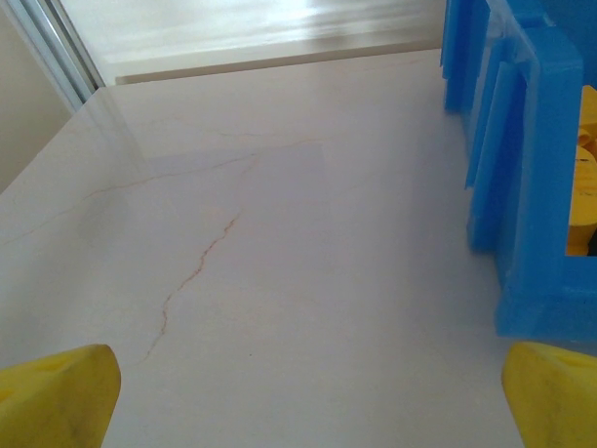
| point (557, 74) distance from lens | 10.6 centimetres |
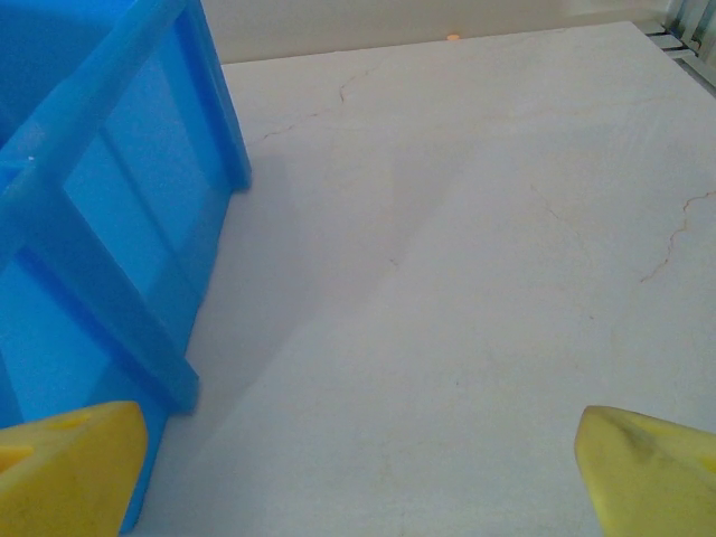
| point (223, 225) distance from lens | 24.6 centimetres |
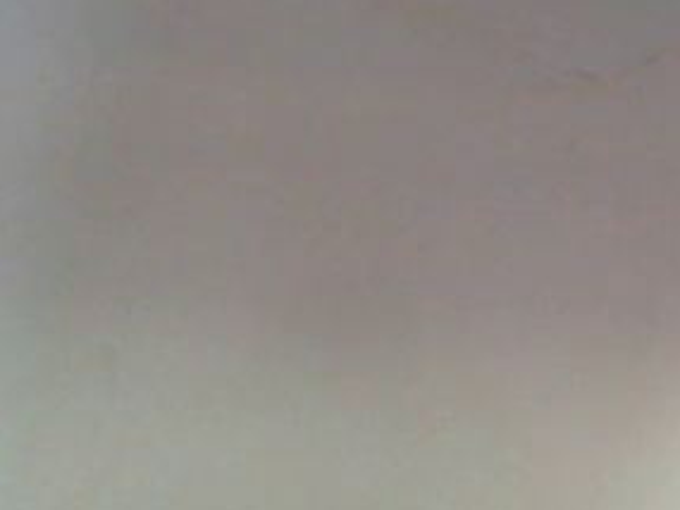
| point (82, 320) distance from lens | 16.7 centimetres |
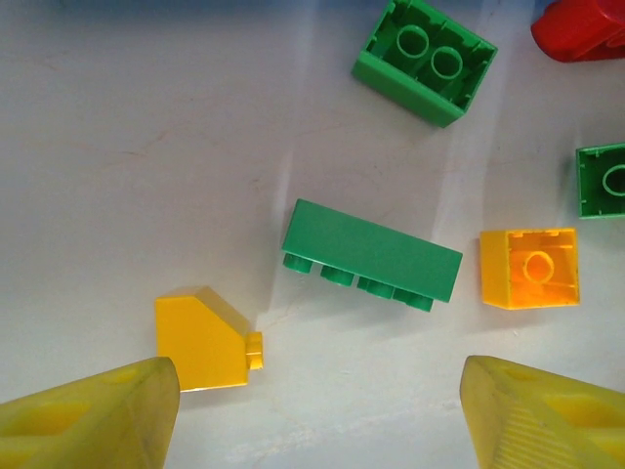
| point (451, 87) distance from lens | 16.3 centimetres |
